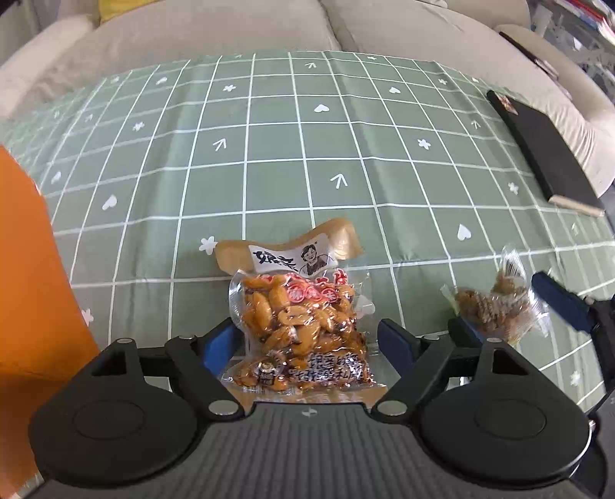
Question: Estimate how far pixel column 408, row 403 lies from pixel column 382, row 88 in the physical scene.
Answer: Close to 32.8 centimeters.

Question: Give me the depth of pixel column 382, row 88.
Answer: Roughly 28.5 centimeters.

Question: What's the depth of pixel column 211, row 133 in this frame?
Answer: 23.0 centimeters from the camera.

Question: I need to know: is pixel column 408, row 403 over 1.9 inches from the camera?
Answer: yes

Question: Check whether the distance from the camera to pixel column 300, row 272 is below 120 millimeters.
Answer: no

